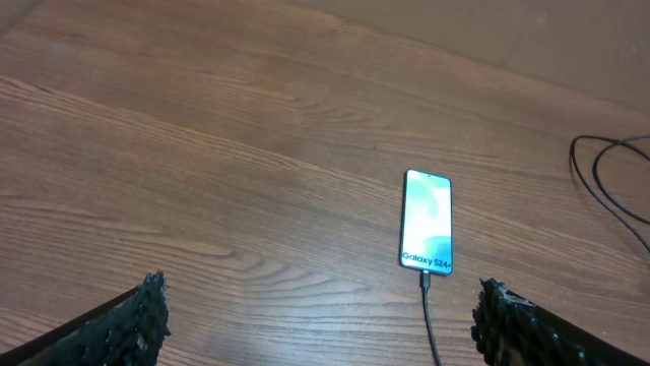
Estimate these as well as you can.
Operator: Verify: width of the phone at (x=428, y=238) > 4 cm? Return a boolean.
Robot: true
